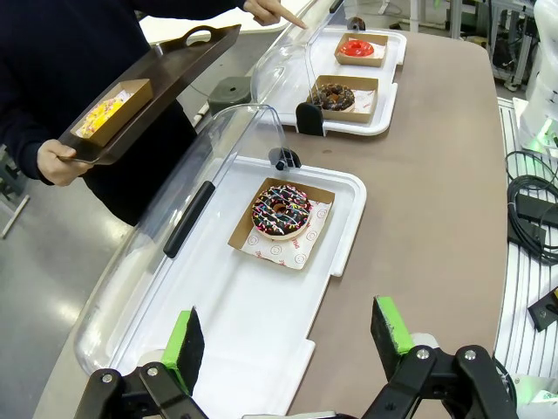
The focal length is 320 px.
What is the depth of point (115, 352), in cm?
28.9
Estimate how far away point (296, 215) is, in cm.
48.4
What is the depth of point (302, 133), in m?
0.639
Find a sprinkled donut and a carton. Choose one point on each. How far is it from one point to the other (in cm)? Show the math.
Sprinkled donut: pixel (282, 209), depth: about 49.6 cm
Carton: pixel (140, 89), depth: about 44.7 cm
Difference in the image plane: about 29.7 cm
Depth difference = 49.6 - 44.7 = 4.9 cm
Straight-line distance = sqrt(difference in the image plane^2 + depth difference^2) = sqrt(29.7^2 + 4.9^2) = 30.1 cm
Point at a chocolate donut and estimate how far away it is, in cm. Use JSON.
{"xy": [334, 96], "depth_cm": 64.2}
